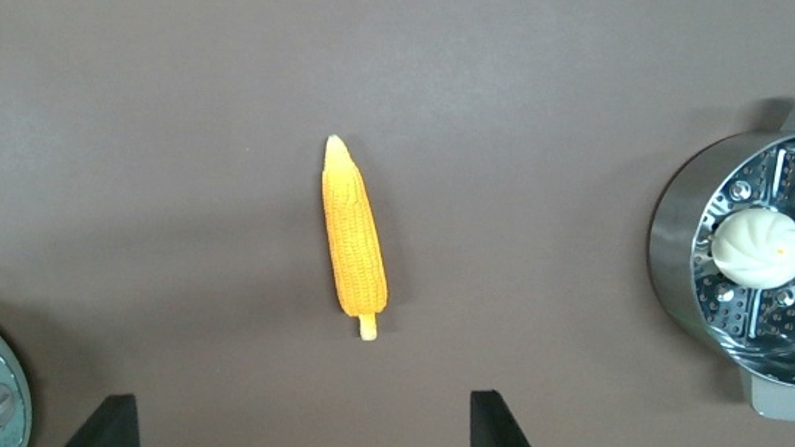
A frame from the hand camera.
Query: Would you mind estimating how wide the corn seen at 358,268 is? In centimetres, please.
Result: It's about 4.8 cm across.
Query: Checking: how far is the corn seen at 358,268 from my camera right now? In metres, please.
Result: Looks like 0.558 m.
